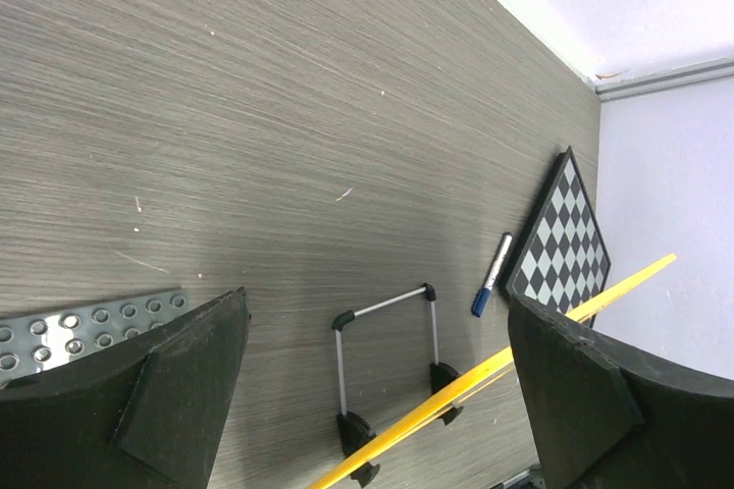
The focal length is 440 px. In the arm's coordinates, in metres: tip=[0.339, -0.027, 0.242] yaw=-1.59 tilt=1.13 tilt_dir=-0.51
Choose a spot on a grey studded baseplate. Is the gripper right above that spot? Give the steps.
Grey studded baseplate: at (10, 348)
Where the gripper would land: (152, 283)
Error right in the image ≈ -0.077 m
Error up in the image ≈ -0.035 m
Image right, in the arm's axes = (cos(yaw), sin(yaw)) = (cos(-1.59), sin(-1.59)) = (-0.019, -1.000)
Image up, in the arm's axes = (-sin(yaw), cos(yaw)) = (1.000, -0.019)
Move = error right * image right + error up * image up = -0.077 * (-0.019, -1.000) + (-0.035) * (1.000, -0.019) = (-0.034, 0.078) m
Goal = tip + move = (0.339, -0.027) + (-0.034, 0.078) = (0.305, 0.051) m
Length of the move = sqrt((-0.034)^2 + 0.078^2) = 0.085 m
Lined up (within 0.02 m)? 0.085 >= 0.02, so no
